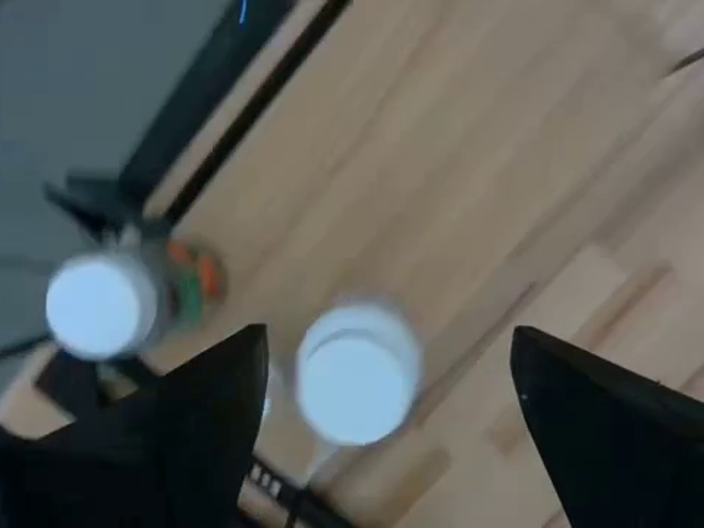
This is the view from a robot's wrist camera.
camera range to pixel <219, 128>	14.3 inches
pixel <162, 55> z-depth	46.2 inches
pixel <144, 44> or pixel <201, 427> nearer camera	pixel <201, 427>
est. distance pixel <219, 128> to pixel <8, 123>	46.8 inches
